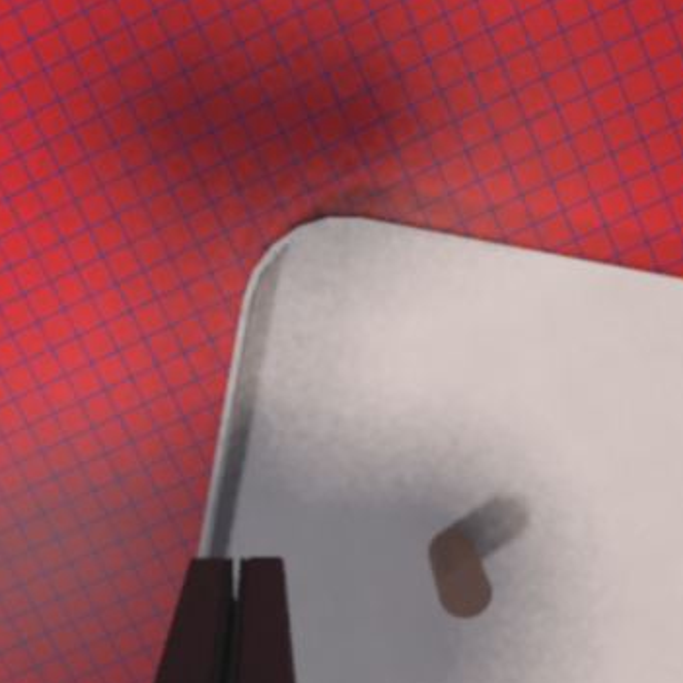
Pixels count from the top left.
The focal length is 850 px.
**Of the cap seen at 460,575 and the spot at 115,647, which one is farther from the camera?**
the spot at 115,647

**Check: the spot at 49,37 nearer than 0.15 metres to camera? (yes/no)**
no

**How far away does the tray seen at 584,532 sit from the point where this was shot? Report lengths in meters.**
0.279 metres

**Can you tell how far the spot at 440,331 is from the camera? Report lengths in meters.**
0.270 metres

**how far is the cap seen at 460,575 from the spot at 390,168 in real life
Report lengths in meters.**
0.125 metres

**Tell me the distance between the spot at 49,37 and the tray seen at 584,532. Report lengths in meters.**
0.231 metres

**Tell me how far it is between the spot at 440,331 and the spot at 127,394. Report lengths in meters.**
0.104 metres

